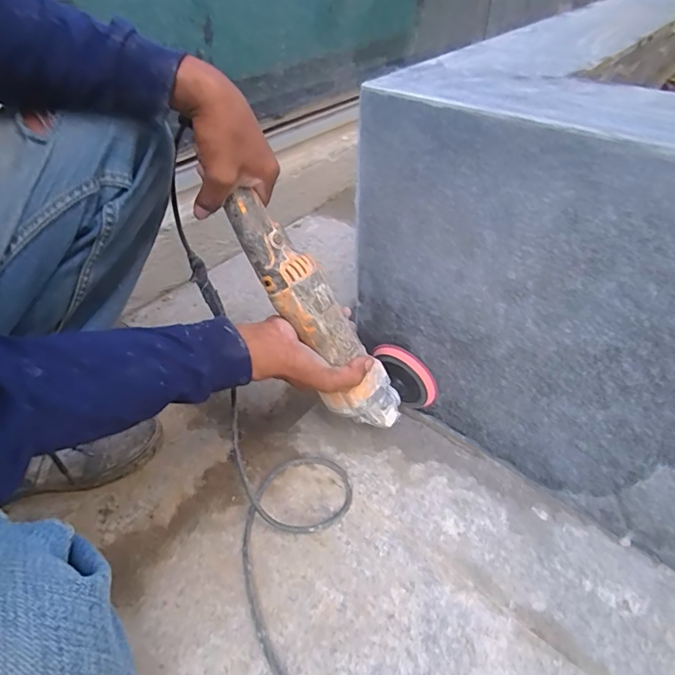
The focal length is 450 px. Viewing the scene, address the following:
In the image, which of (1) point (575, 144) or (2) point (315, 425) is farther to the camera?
(2) point (315, 425)

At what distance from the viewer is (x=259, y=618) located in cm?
45.3

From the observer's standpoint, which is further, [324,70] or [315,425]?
[324,70]

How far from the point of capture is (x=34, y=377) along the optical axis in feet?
1.071

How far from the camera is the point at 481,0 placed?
3.937 feet

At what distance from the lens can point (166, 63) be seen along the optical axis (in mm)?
365

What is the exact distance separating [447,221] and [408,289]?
0.335 feet

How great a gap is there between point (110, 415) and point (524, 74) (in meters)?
0.485

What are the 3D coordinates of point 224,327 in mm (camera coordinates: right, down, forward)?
(-112, -9, 450)

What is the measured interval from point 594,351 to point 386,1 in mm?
1018

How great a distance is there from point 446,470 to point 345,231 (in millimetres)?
607

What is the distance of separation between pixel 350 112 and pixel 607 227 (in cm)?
88.1

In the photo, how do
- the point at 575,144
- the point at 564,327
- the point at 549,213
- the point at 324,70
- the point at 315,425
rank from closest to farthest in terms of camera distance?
the point at 575,144 → the point at 549,213 → the point at 564,327 → the point at 315,425 → the point at 324,70

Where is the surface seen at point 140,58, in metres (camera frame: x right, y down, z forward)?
(-0.156, -0.221, 0.360)

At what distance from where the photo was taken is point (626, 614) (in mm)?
451

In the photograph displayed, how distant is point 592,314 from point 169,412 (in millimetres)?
543

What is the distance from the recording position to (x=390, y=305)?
1.820 ft

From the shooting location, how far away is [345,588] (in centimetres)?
47.4

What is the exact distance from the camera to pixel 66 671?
0.106 meters

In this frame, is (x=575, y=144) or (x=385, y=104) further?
(x=385, y=104)

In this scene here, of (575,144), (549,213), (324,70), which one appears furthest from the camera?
(324,70)

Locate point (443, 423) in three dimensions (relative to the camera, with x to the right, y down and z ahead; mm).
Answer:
(142, 115, 607)

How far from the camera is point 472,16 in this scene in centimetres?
119.3
